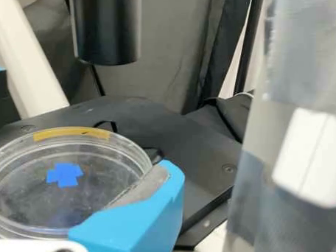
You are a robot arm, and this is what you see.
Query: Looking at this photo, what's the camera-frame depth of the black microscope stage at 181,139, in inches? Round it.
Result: Close to 12 in.
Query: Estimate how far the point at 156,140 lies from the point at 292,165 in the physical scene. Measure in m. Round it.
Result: 0.20 m
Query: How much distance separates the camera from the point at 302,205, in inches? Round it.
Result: Approximately 5 in.
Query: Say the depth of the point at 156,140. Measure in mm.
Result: Somewhere near 291 mm.
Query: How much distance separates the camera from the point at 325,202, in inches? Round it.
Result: Around 4 in.
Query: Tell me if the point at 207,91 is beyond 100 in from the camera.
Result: No
